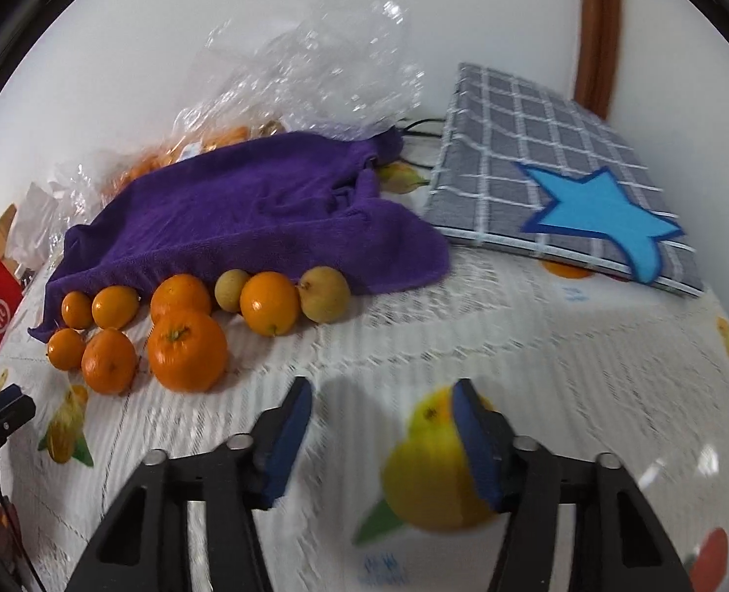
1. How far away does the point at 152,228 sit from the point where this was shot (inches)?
10.0
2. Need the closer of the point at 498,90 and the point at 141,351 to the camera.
point at 141,351
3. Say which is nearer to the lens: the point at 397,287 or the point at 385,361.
point at 385,361
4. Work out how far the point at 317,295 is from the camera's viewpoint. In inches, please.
5.7
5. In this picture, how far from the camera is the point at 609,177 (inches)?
7.9
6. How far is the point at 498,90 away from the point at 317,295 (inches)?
12.9
